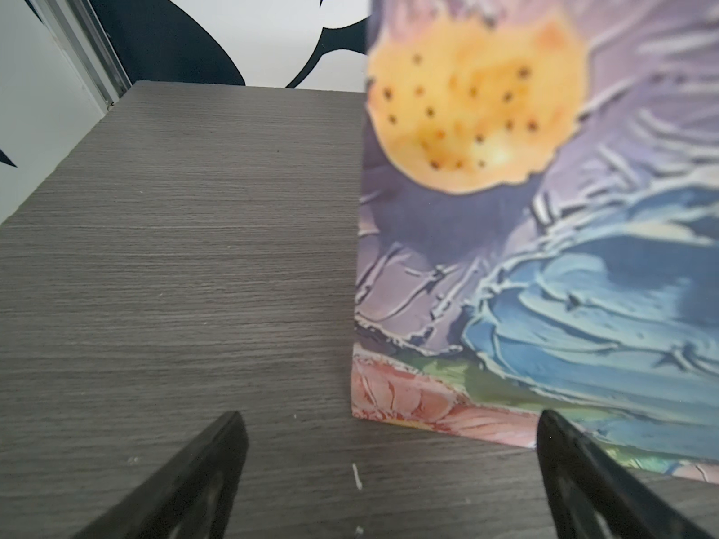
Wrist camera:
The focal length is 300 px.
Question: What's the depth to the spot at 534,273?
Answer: About 0.076 metres.

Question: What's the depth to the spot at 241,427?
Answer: About 0.100 metres.

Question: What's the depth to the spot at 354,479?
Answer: About 0.146 metres.

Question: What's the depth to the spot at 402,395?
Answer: About 0.134 metres.

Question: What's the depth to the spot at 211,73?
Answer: About 0.392 metres.

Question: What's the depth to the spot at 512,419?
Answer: About 0.131 metres.

